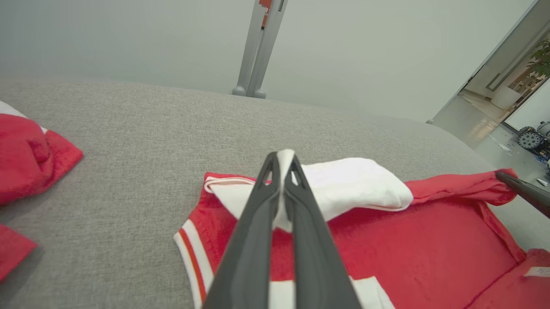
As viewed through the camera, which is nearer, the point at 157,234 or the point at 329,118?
the point at 157,234

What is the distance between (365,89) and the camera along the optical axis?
801mm

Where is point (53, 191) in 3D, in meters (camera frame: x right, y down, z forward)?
(-0.163, 0.031, 0.145)

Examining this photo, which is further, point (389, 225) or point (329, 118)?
point (329, 118)

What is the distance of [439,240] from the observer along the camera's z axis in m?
0.234

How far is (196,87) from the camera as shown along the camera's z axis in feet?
1.996

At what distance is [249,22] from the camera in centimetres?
53.2

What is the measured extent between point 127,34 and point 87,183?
0.474 meters

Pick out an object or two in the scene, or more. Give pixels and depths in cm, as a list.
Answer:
- garment (429, 257): 21.3 cm
- grey metal post (262, 49): 59.3 cm

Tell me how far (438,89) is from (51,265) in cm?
122.8

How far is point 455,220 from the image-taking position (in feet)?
0.881

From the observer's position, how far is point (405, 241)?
216 millimetres

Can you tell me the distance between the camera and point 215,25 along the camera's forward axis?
513 mm

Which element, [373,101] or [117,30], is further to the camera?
[373,101]

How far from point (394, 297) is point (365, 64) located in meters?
0.721

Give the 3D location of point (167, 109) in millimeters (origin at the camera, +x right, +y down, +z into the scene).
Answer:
(-134, -49, 257)

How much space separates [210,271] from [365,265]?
13.2 cm

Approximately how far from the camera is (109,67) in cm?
50.7
